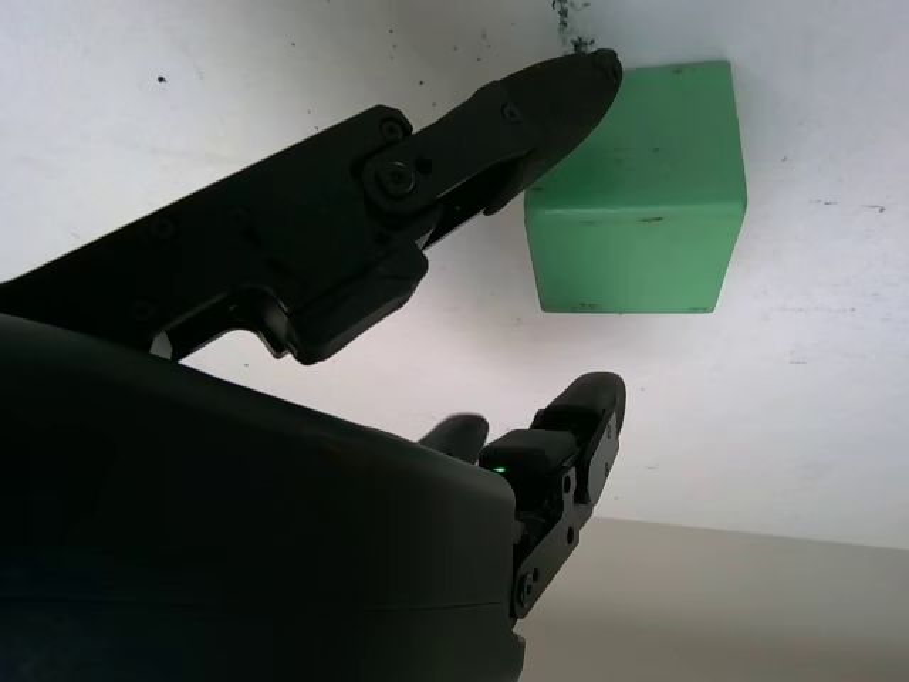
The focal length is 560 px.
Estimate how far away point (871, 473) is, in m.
0.394
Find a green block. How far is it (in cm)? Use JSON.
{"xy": [632, 223], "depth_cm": 12.8}
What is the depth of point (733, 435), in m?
0.368
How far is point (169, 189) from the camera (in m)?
0.221
